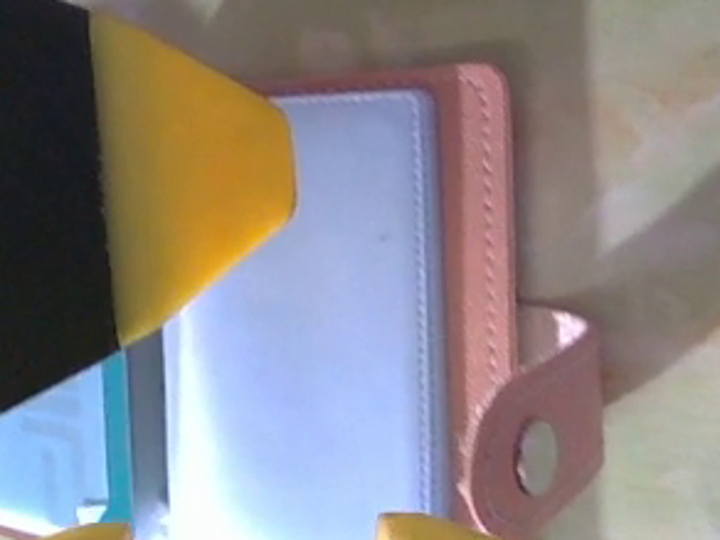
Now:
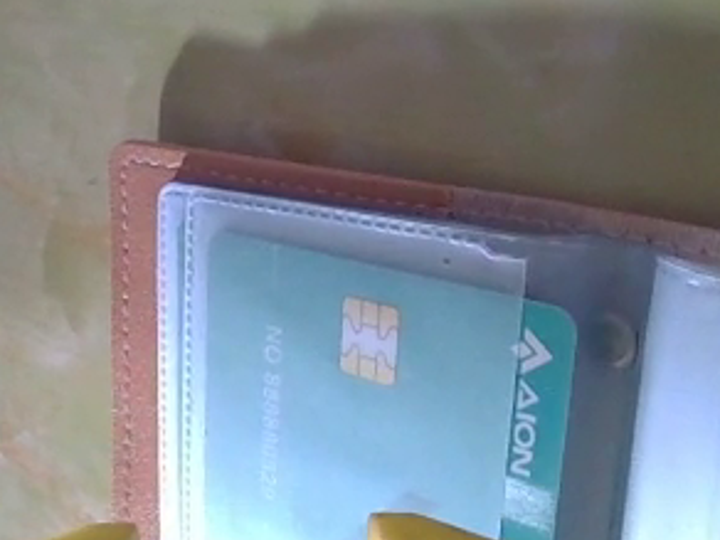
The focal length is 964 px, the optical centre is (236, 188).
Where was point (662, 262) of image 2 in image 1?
hidden
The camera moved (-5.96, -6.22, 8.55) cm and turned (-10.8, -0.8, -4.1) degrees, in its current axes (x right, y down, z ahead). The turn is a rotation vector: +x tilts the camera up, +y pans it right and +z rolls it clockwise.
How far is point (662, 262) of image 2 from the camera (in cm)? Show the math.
Same point in image 1: hidden, so can't triangulate
Depth by eye ≈ 11.0 cm
